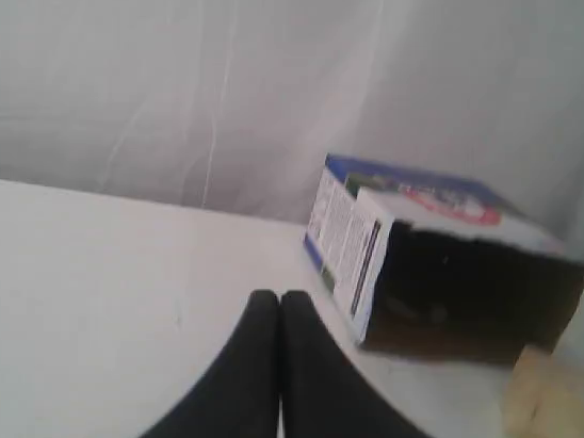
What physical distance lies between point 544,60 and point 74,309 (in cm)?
66.0

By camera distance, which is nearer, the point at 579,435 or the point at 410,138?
the point at 579,435

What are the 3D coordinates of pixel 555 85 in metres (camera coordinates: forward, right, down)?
(0.739, 0.365, -0.185)

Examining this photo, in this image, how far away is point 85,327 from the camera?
1.452 ft

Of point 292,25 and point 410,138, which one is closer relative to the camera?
point 292,25

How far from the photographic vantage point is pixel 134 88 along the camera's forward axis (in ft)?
2.139

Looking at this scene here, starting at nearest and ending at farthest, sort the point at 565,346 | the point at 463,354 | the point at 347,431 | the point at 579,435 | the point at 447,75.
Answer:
1. the point at 347,431
2. the point at 579,435
3. the point at 463,354
4. the point at 565,346
5. the point at 447,75

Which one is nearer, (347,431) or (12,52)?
(347,431)

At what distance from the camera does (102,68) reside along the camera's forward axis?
636mm

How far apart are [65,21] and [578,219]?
30.93 inches

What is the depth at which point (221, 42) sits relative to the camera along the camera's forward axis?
641 mm

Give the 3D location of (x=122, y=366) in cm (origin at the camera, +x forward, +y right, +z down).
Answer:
(41.3, -13.2, 11.4)

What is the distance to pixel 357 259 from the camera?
55.1 cm

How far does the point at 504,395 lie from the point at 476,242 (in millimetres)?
144

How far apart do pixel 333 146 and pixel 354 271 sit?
234 mm

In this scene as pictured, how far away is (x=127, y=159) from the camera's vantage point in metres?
0.695

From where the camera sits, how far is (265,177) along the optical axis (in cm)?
74.0

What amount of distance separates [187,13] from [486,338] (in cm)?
50.9

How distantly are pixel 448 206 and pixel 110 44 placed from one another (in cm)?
44.1

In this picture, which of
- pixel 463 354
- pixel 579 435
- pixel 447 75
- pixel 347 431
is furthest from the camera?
pixel 447 75

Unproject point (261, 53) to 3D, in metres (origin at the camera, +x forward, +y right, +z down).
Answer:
(0.655, -0.039, -0.210)

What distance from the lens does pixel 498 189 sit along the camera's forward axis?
80.2cm

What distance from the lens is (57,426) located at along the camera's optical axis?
0.346 m
